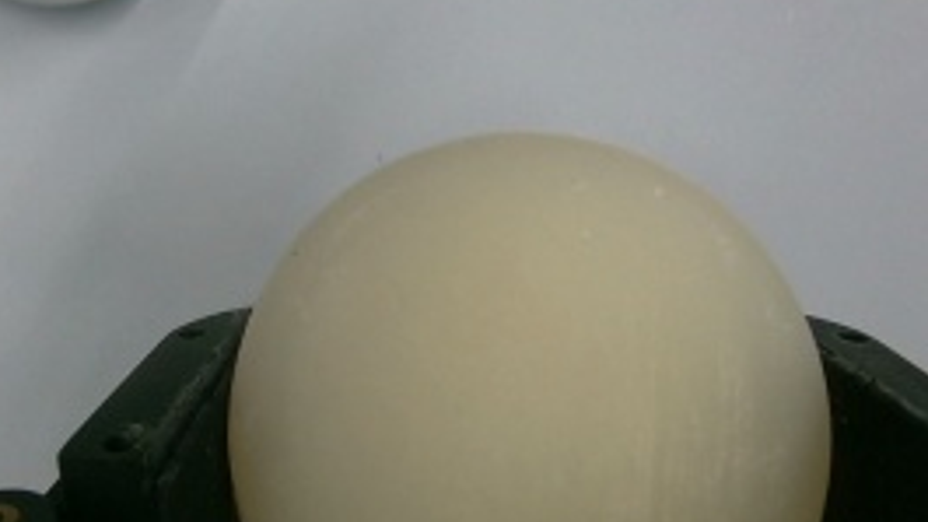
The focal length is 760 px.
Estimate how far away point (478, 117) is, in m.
0.161
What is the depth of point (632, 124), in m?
0.161
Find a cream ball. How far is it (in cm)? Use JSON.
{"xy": [530, 432], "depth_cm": 7.1}
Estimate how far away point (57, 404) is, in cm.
14.8
